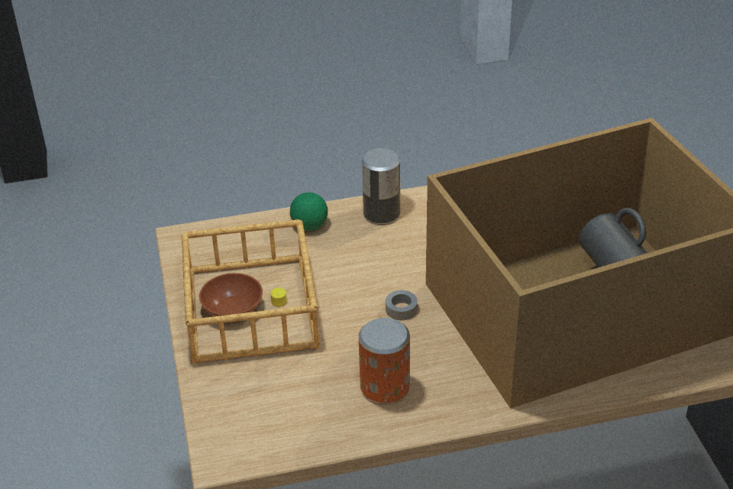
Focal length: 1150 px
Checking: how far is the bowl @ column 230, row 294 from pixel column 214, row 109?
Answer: 2.04 meters.
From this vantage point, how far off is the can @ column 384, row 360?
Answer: 1.64 meters.
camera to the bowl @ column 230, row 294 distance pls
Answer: 1.88 meters.
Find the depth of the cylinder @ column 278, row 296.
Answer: 1.86 meters.
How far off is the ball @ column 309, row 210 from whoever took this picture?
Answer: 1.97 meters.
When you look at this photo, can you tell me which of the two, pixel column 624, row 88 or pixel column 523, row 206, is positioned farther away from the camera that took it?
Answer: Pixel column 624, row 88.
